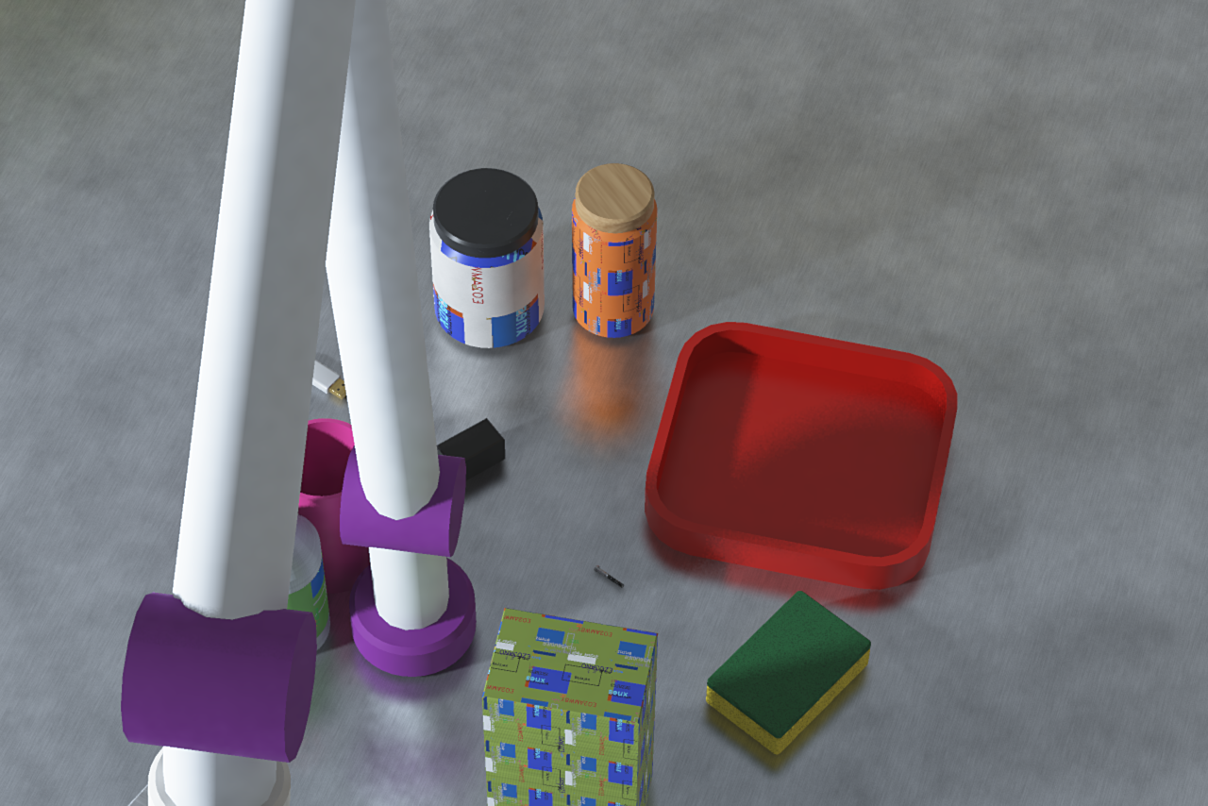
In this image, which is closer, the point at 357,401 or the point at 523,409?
the point at 357,401

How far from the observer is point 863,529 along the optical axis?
207.1 cm

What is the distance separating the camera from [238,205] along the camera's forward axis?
1.310 metres

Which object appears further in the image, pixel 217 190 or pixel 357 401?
pixel 217 190

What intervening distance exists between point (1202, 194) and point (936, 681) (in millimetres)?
494

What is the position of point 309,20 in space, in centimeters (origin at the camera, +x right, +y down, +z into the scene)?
(-13.3, -17.3, 133.2)

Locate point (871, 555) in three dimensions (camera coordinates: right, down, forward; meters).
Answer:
(0.187, 0.106, 2.058)

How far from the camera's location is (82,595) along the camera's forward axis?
2.038 meters

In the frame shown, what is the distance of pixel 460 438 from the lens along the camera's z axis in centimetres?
208.7

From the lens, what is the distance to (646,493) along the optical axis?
2.056 meters

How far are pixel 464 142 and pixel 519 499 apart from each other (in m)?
0.341

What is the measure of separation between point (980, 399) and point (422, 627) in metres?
0.454

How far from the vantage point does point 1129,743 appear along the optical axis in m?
1.973

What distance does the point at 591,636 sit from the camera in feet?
5.943

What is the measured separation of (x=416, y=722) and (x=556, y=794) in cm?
15.3

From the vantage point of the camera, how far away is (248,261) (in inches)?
51.13

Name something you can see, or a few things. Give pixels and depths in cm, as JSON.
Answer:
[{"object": "sponge", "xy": [788, 672], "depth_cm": 197.2}, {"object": "box", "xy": [569, 713], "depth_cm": 178.0}]

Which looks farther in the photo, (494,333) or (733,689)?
(494,333)
